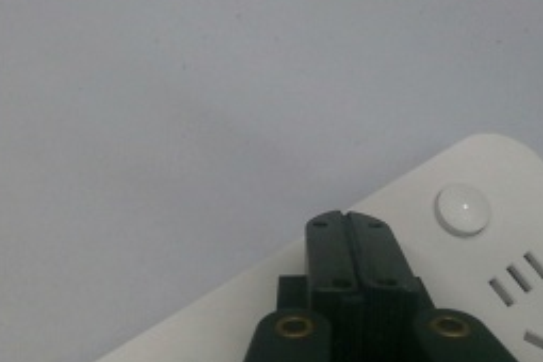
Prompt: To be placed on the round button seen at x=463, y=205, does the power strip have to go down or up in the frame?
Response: Up.

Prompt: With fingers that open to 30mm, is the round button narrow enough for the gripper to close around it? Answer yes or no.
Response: Yes.

